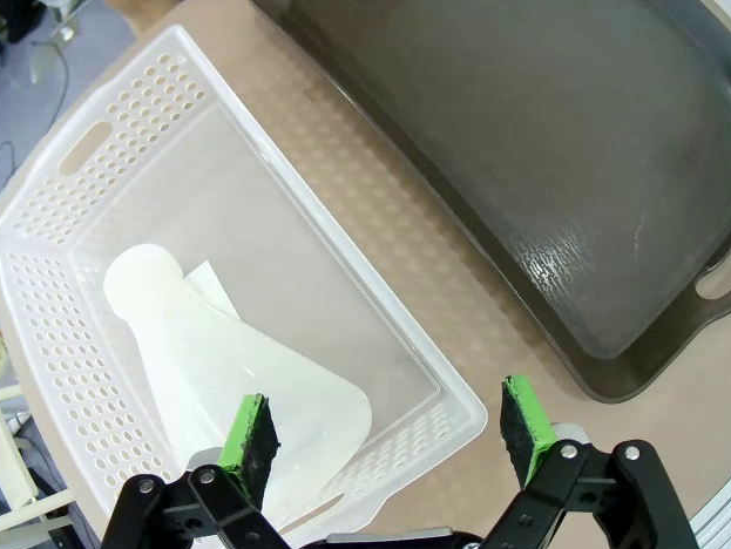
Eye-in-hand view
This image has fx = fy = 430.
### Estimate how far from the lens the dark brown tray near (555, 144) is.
The dark brown tray near (555, 144) sits 24.6 centimeters from the camera.

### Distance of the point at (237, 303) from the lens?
The point at (237, 303) has a depth from the camera of 26.7 centimeters.

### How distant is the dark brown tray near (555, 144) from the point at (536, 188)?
The vector from the point at (536, 188) to the dark brown tray near (555, 144) has a length of 3.4 centimeters.

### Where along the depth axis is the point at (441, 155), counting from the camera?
The range from the camera to the point at (441, 155) is 25.7 centimeters.

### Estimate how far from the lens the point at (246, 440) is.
From the lens, the point at (246, 440) is about 11.3 centimeters away.

